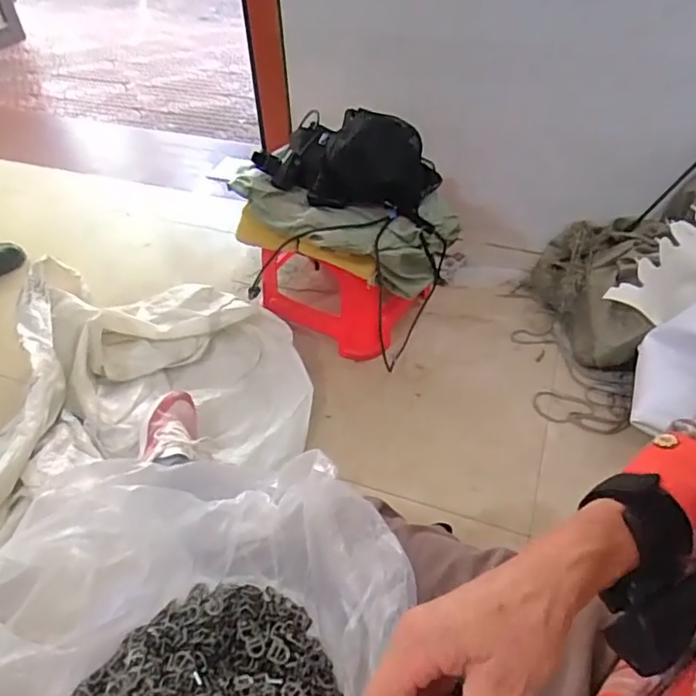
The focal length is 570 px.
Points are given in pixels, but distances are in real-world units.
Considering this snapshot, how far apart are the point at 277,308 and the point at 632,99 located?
34.81 inches

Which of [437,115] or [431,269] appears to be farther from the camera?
[437,115]

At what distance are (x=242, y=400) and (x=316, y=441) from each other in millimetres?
163

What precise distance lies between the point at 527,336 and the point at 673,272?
0.997ft

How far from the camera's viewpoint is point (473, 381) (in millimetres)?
1135

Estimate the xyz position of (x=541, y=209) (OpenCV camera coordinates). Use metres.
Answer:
(0.507, -0.364, 1.481)

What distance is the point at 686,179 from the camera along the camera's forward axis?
50.64 inches

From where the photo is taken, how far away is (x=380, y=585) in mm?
464

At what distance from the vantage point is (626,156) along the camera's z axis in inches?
53.42

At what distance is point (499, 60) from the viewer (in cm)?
109.5

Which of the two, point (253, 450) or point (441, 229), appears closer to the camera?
point (253, 450)

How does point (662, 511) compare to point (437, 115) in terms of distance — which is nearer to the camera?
point (662, 511)

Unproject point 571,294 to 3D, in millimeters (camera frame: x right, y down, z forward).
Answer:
(477, -115, 1210)

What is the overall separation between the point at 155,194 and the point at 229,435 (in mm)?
981

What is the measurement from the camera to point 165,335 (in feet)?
3.712

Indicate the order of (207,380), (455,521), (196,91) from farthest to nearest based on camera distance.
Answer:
(196,91)
(207,380)
(455,521)

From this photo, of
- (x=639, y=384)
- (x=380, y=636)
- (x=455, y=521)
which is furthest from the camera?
(x=639, y=384)

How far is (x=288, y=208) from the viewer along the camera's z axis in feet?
3.271

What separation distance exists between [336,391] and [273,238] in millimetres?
312

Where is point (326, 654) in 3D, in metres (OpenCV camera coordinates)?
(-0.020, 0.289, 0.533)

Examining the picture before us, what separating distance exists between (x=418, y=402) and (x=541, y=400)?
243 mm

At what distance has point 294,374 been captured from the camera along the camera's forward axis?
108.4cm

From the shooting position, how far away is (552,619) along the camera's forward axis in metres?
0.264
